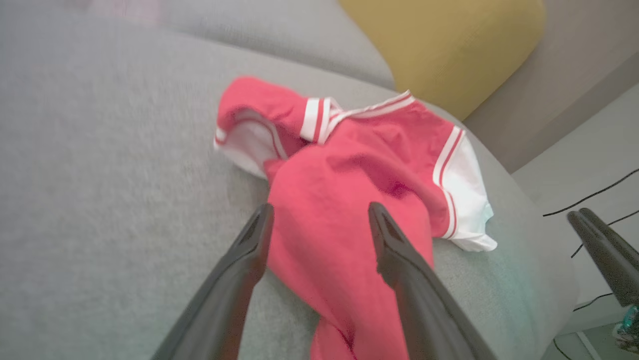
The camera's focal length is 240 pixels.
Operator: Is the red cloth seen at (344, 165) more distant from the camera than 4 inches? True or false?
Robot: true
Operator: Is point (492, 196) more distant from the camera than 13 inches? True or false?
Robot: true
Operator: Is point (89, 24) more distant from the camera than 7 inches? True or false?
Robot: true
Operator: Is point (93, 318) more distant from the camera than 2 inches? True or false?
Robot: true
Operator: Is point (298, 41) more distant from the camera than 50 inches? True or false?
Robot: false
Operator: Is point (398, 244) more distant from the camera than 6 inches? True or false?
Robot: false
